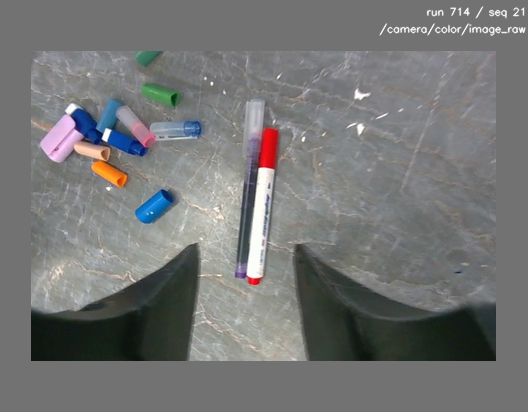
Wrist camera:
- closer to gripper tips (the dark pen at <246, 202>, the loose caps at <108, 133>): the dark pen
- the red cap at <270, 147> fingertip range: 0.106 meters
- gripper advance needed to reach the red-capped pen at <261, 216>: 0.065 meters
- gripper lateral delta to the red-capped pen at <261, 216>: 0.010 meters right
